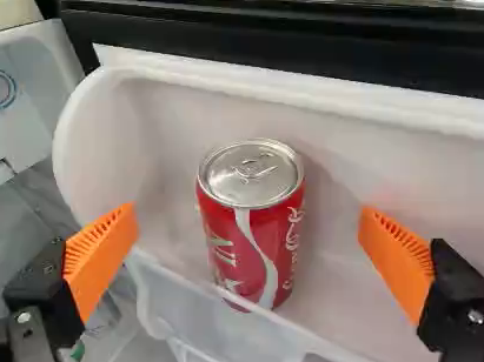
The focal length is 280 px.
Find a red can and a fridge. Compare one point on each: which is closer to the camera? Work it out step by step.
Red can: at (249, 187), depth ≈ 13.7 cm
Fridge: at (461, 119), depth ≈ 11.5 cm
Comparison: 11.5 < 13.7
Answer: fridge
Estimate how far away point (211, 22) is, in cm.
15.1
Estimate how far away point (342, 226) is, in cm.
18.2
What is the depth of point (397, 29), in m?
0.116
